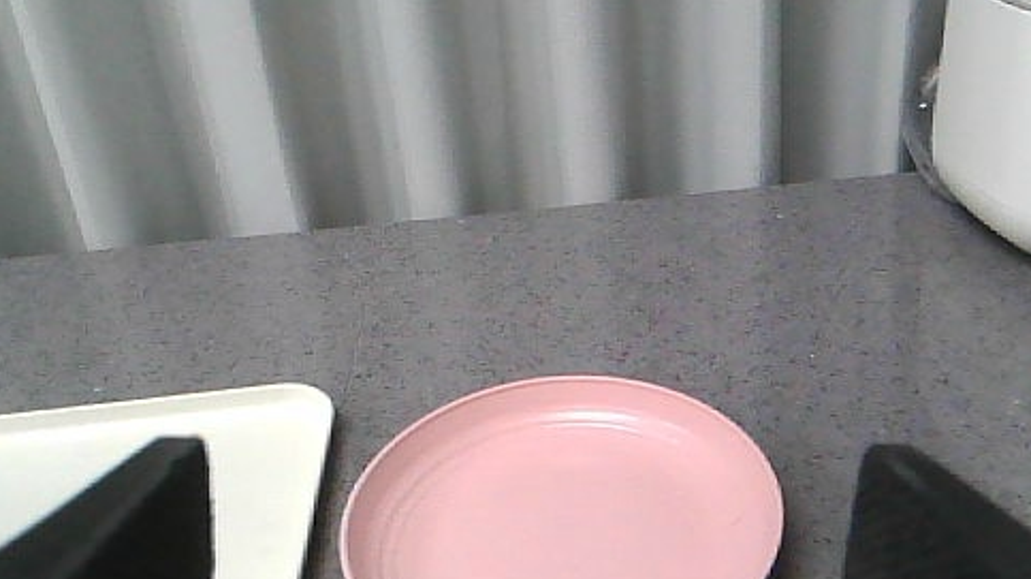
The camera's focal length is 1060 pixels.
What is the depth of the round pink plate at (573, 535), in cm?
45.8
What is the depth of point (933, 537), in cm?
10.1
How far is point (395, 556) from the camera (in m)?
0.48
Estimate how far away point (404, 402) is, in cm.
60.3
